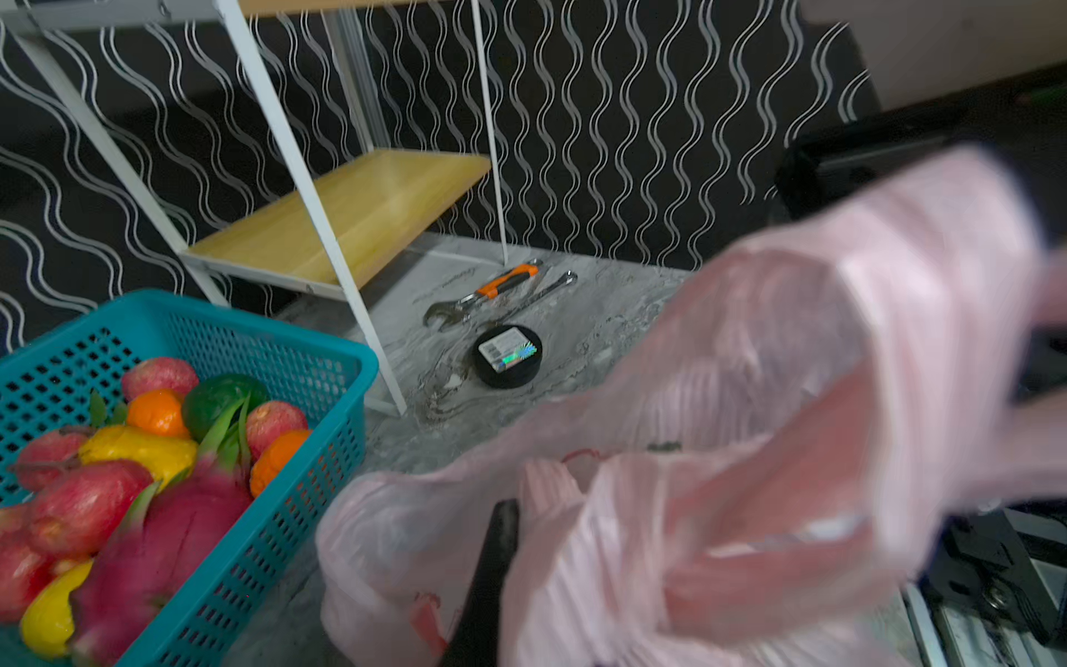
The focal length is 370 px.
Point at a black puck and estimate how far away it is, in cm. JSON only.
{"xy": [505, 353], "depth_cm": 42.9}
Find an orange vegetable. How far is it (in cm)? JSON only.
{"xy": [264, 466], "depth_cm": 29.3}
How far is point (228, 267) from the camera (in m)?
0.335
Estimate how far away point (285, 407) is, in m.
0.357
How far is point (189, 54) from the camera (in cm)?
43.8
